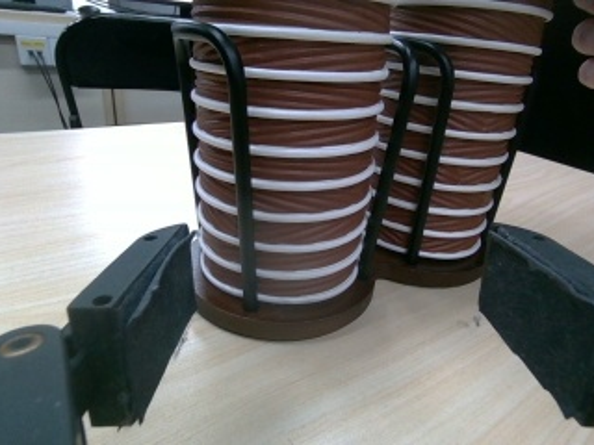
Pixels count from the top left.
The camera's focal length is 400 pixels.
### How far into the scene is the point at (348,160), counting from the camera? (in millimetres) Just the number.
169

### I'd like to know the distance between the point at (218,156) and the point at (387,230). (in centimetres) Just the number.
11.8

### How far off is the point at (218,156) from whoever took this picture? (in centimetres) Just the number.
17.0

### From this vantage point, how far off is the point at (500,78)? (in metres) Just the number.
0.195

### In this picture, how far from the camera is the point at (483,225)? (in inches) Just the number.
9.6

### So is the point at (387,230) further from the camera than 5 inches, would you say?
yes

